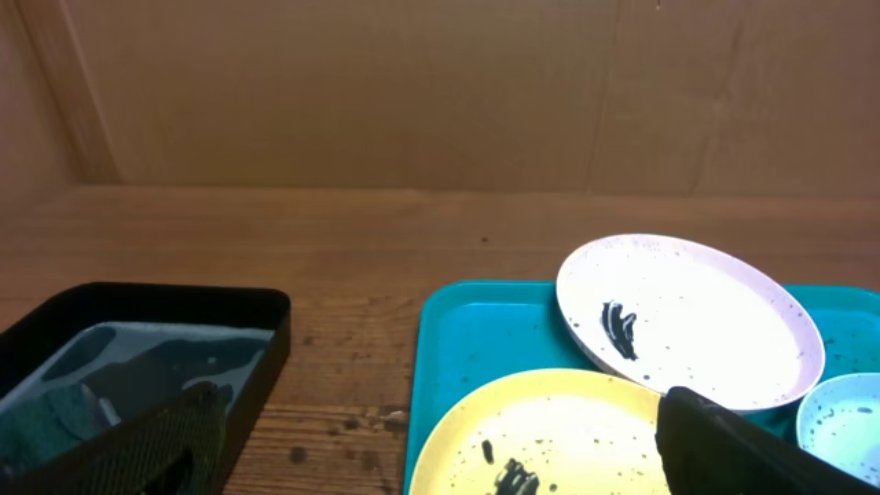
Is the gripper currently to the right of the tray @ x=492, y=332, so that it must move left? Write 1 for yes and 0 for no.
0
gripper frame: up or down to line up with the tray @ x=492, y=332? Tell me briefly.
Go down.
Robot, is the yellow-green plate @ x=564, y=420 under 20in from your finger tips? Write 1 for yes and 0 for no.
1
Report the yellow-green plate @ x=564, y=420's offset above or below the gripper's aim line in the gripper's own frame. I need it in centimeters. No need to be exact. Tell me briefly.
Move 15cm down.
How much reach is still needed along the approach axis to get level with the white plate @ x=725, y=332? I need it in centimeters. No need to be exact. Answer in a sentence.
The remaining forward travel before the fingers are even with the white plate @ x=725, y=332 is 21cm.
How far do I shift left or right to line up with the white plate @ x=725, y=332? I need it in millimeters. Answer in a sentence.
The arm's lateral step to align the jaws with the white plate @ x=725, y=332 is 223mm right.
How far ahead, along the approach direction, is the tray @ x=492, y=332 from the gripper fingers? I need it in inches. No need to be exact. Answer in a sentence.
The approach depth from the fingertips to the tray @ x=492, y=332 is about 9in.
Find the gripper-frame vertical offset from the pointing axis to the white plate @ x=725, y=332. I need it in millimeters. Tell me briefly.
You'd move 140mm down.
